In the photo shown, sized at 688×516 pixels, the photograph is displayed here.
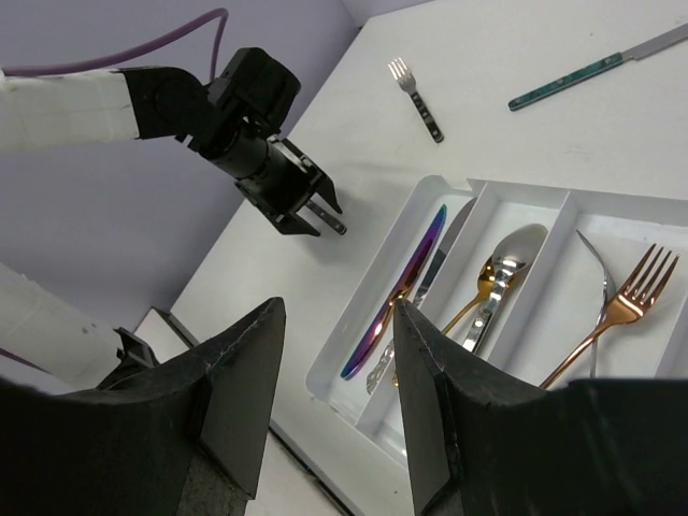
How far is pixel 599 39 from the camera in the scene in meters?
0.46

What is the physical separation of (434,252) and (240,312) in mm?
311

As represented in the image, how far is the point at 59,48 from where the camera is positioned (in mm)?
603

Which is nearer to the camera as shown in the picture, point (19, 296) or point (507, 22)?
point (19, 296)

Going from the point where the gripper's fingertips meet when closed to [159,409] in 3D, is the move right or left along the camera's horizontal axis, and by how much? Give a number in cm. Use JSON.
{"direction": "left", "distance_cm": 2.0}

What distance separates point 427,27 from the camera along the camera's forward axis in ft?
2.31

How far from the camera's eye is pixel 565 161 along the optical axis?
41.0 centimetres

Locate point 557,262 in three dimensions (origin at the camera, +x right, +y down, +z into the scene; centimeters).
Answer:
(17.4, 0.7, 35.9)

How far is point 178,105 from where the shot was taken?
14.61 inches

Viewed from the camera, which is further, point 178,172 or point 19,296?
point 178,172

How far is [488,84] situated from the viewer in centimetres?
53.6

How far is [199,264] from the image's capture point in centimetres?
81.1

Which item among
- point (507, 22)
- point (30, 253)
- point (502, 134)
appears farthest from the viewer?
point (30, 253)

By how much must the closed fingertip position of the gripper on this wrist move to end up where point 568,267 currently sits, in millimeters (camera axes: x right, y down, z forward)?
(186, -9, 203)

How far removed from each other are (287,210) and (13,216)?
17.17 inches

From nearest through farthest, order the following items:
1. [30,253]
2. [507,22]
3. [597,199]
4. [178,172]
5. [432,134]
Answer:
[597,199]
[432,134]
[507,22]
[30,253]
[178,172]

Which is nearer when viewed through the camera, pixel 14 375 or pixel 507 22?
pixel 507 22

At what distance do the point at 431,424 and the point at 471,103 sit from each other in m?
0.53

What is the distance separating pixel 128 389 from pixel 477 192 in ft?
1.36

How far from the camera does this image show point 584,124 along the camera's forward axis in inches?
16.47

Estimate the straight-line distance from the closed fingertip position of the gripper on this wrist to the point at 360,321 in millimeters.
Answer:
303

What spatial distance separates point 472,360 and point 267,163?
40.4 cm

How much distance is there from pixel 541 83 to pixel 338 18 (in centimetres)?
56.2

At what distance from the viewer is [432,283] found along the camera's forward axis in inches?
16.02

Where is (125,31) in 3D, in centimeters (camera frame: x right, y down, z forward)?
(-35.5, -34.7, 64.8)

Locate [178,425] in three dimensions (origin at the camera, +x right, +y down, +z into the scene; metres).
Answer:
(-0.026, 0.025, 0.063)

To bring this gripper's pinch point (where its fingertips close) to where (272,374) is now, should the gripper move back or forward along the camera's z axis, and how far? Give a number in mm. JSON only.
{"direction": "back", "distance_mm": 20}
